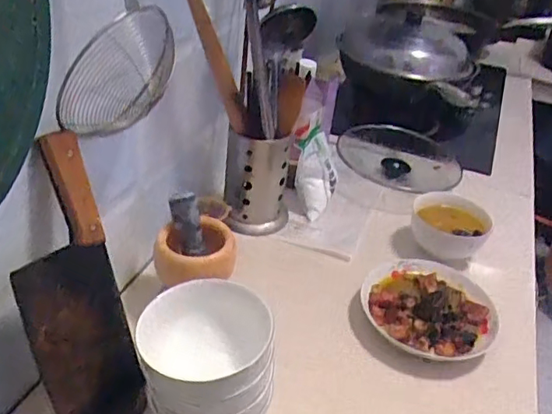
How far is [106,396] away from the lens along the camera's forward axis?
23.57 inches

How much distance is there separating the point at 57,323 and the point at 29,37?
1.044 feet

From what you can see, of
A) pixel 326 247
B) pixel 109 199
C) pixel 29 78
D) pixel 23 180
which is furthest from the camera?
pixel 326 247

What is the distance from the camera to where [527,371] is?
722mm

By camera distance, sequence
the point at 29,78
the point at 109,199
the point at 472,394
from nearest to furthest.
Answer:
the point at 29,78 < the point at 472,394 < the point at 109,199

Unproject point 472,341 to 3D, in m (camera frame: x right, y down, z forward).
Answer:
(0.257, 0.175, 0.732)

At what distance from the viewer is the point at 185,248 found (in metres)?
0.73

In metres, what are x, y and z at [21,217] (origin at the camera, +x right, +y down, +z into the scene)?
(-0.239, 0.010, 0.534)

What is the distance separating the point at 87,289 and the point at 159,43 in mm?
257

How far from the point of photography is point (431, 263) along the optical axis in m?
0.86

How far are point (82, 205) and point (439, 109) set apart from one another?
947 mm

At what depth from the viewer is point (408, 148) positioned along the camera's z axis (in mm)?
1230

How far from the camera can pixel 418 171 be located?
43.87 inches

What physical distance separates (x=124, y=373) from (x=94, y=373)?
32 millimetres

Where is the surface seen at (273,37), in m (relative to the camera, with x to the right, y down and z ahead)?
(-0.003, -0.238, 0.793)

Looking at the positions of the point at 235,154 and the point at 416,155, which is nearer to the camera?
the point at 235,154

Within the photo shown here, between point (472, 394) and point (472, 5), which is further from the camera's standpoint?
point (472, 5)

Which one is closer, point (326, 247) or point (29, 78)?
point (29, 78)

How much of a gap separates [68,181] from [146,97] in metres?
0.11

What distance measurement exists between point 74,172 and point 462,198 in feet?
2.21

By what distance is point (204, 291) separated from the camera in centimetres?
57.2

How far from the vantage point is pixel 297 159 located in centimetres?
89.6

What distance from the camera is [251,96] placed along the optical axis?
2.666ft
